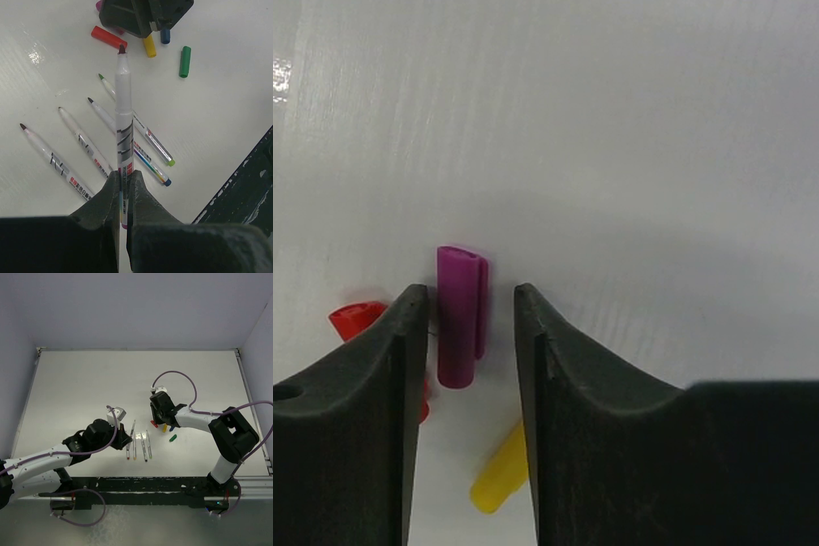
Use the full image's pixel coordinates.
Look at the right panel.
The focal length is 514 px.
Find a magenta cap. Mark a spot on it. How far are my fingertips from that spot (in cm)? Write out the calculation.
Where the fingertips would meet: at (470, 294), depth ≈ 15.0 cm
Magenta cap: at (454, 340), depth ≈ 15.0 cm
Forward = object depth - fingertip depth = 15.0 - 15.0 = 0.0 cm
Right of the fingertips ≈ -0.5 cm
Down from the fingertips ≈ 1.4 cm
Distance = √(forward² + right² + down²) = √(0.0² + (-0.5)² + 1.4²) = 1.5 cm
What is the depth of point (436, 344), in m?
0.155
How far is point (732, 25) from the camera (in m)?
0.132
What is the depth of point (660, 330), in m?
0.154
